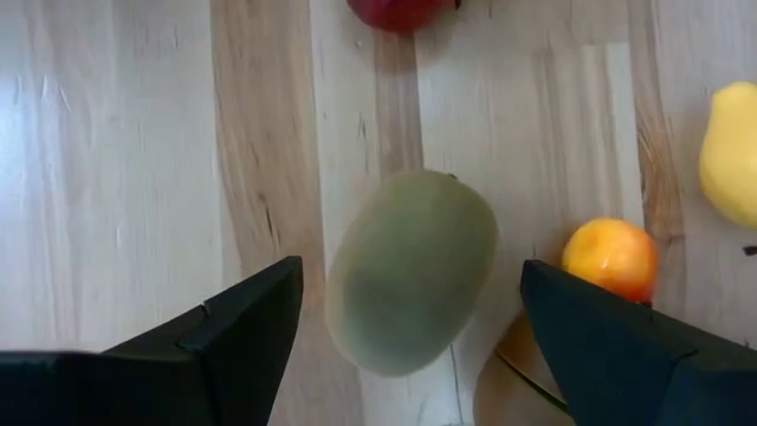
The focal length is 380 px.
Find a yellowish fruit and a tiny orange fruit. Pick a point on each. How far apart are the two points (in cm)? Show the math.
Yellowish fruit: pixel (729, 148), depth: about 13.5 cm
Tiny orange fruit: pixel (610, 250), depth: about 13.3 cm
Offset across the image: about 5.6 cm
Depth offset = 13.5 - 13.3 = 0.2 cm
Distance = sqrt(offset across the image^2 + depth offset^2) = sqrt(5.6^2 + 0.2^2) = 5.6 cm
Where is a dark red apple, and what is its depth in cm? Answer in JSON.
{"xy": [395, 19], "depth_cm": 13.7}
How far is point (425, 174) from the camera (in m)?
0.158
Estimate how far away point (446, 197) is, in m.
0.152
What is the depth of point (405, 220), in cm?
14.9
